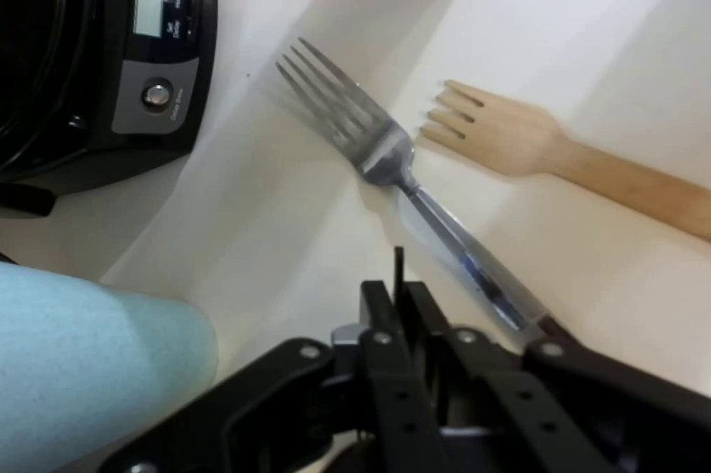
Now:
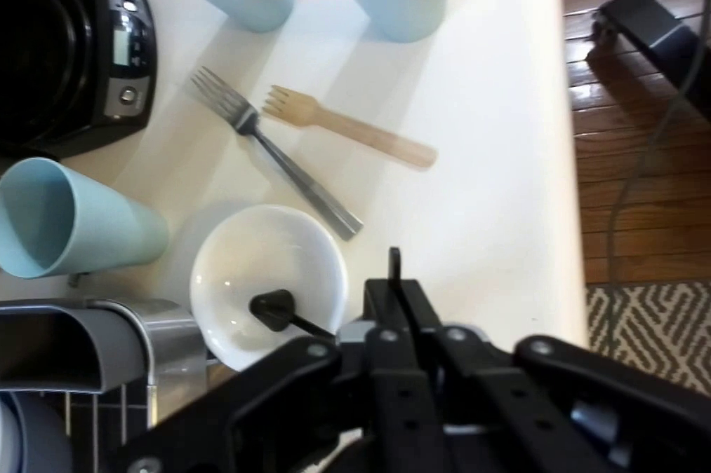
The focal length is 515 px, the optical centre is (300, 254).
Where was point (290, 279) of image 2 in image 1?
out of view
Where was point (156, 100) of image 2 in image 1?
[211, 106]
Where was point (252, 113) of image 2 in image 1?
[399, 142]
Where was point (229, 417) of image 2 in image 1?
on the gripper
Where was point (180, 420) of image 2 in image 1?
on the gripper
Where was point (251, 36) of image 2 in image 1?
out of view
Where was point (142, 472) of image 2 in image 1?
on the gripper
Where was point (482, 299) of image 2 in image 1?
out of view
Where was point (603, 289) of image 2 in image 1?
out of view
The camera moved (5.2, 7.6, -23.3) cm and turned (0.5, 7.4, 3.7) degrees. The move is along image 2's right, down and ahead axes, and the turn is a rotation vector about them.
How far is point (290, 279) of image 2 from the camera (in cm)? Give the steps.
Same point in image 1: out of view, so can't triangulate
Depth by eye: about 42.3 cm
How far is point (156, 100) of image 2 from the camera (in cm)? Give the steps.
Same point in image 1: (211, 106)
Lens distortion: small
Corrected for the turn = (211, 106) rotated by (-0.5, -7.4, -3.7) degrees = (131, 115)
Disparity in x = 131 - 156 = -25 px
Pixels from centre = 131 - 300 = -169 px
Depth = (focal length * move right - pixels from centre * move ahead) / disparity = (515 * 5.2 - (-169) * (-23.3)) / (-25) = (2678 - 3937.7) / (-25) = -1259.7 / (-25) = 50.4 cm
